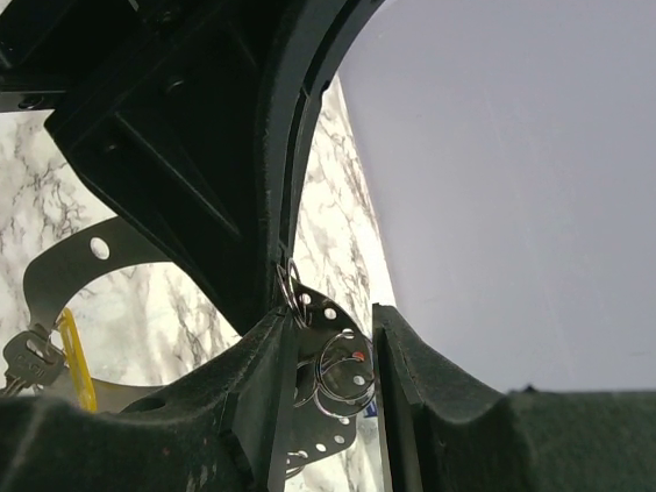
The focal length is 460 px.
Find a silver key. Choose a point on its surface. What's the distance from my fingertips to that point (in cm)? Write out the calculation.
Where the fingertips would meet: pixel (336, 315), depth ~ 14.9 cm
Silver key: pixel (29, 369), depth ~ 19.5 cm
Ahead = object depth - fingertip depth = 19.5 - 14.9 = 4.6 cm
Right of the fingertips ~ -13.5 cm
Down from the fingertips ~ 3.0 cm
Total distance = sqrt(ahead**2 + right**2 + down**2) = sqrt(4.6**2 + (-13.5)**2 + 3.0**2) = 14.6 cm
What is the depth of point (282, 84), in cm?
11.3
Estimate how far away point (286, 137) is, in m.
0.130
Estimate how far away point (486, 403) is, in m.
0.069
